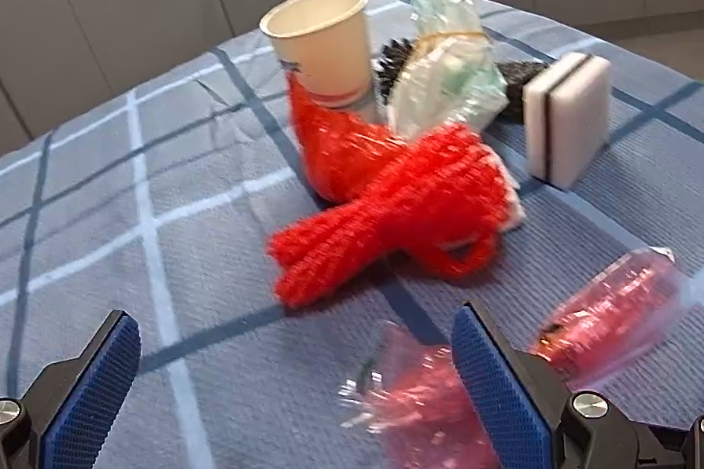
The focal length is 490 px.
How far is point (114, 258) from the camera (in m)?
0.289
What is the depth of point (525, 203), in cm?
22.8
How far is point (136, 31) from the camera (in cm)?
129.6
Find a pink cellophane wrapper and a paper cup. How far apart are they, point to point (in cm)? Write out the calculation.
Pink cellophane wrapper: pixel (621, 313), depth ≈ 13.5 cm
Paper cup: pixel (320, 40), depth ≈ 27.0 cm
Gap across the image ≈ 16.0 cm
Depth gap = 27.0 − 13.5 = 13.5 cm
Straight-line distance = √(gap across the image² + depth gap²) = √(16.0² + 13.5²) = 20.9 cm
